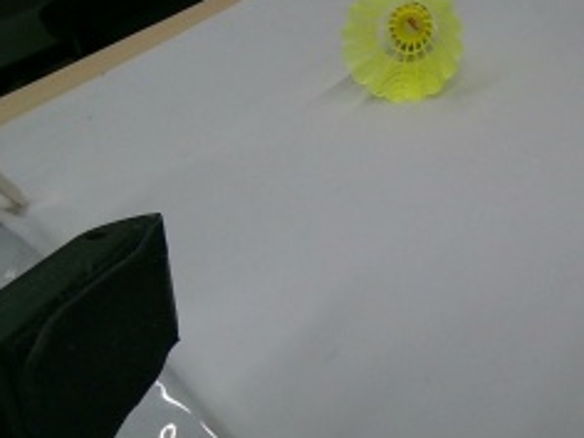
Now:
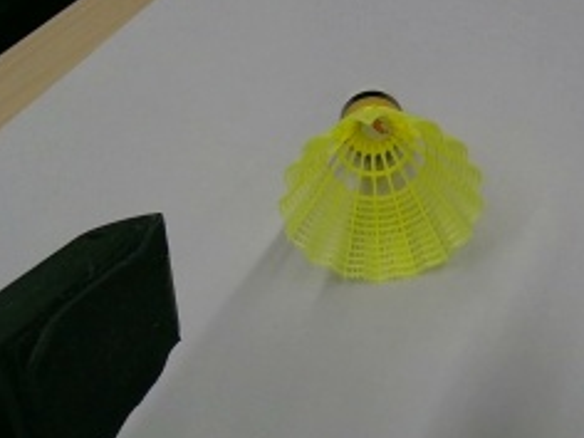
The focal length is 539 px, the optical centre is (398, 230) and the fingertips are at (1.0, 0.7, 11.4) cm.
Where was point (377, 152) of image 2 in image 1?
[411, 42]
